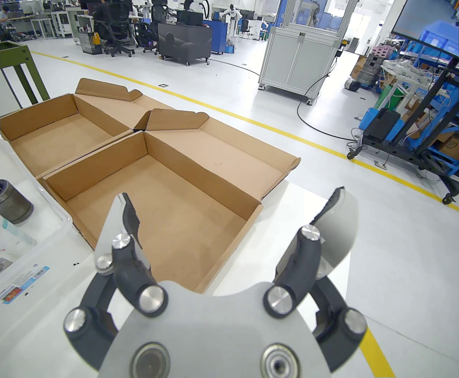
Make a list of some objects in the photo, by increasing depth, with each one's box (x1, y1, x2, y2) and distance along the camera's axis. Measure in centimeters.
1. open cardboard box: [44, 110, 300, 292], 38.9 cm
2. open cardboard box: [0, 78, 172, 179], 45.5 cm
3. black office chair: [95, 1, 135, 57], 344.1 cm
4. blue cabinet: [203, 20, 228, 53], 403.6 cm
5. white humanoid robot: [220, 4, 242, 45], 483.2 cm
6. black office chair: [241, 19, 251, 39], 553.7 cm

